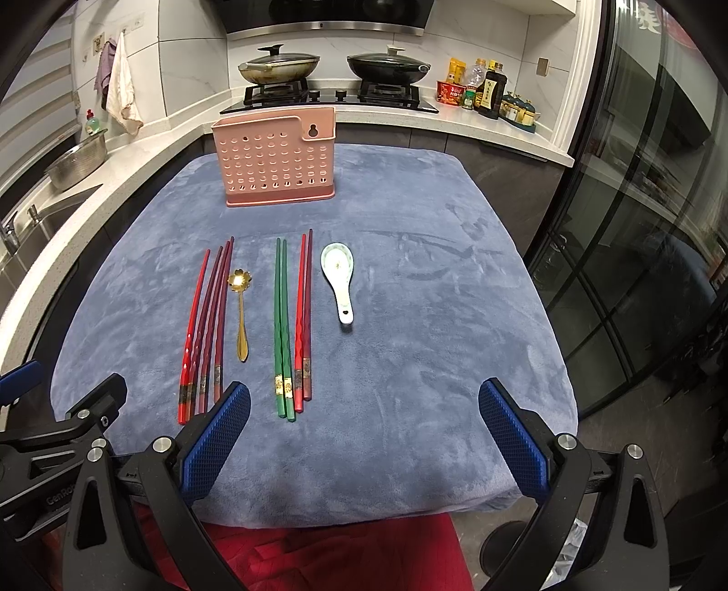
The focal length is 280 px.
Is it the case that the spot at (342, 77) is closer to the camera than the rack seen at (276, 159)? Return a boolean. False
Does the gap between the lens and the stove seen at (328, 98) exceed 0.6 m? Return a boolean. True
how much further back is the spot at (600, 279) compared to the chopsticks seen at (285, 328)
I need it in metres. 0.492 m
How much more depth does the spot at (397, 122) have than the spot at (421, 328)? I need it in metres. 0.425 m
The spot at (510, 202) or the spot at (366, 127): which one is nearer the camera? The spot at (366, 127)
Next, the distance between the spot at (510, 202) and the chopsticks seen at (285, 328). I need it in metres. 1.018 m
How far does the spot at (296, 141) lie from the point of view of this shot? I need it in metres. 0.347 m
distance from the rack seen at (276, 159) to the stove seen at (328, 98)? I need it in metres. 0.670 m
